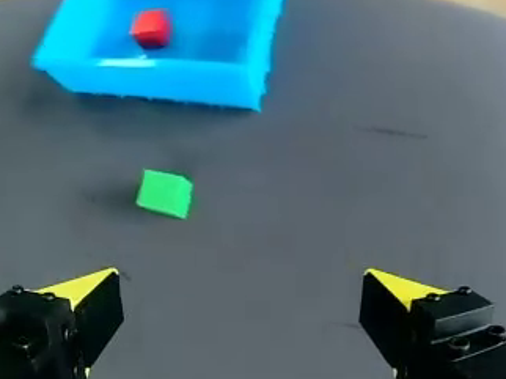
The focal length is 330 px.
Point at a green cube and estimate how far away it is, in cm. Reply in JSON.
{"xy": [165, 192], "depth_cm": 24.9}
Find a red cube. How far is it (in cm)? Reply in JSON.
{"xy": [150, 27], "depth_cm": 30.2}
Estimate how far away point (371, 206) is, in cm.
25.0
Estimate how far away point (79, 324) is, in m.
0.072
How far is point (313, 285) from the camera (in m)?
0.238
